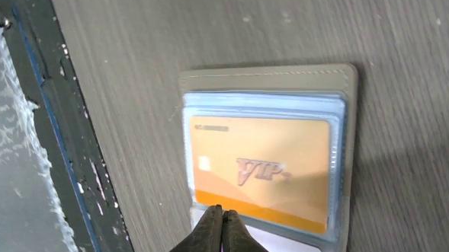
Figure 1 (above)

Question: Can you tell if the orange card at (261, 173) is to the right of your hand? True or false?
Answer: true

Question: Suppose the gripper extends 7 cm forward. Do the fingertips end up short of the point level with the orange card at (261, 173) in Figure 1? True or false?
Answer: false

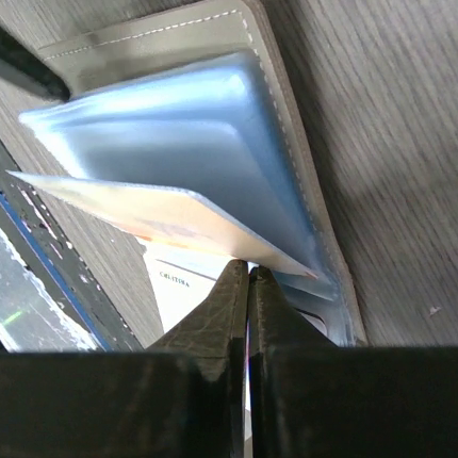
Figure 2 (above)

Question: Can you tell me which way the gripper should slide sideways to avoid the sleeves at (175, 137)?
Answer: right

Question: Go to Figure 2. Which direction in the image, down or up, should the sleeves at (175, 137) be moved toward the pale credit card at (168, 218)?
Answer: down

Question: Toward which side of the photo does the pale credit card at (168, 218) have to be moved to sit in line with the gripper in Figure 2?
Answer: right

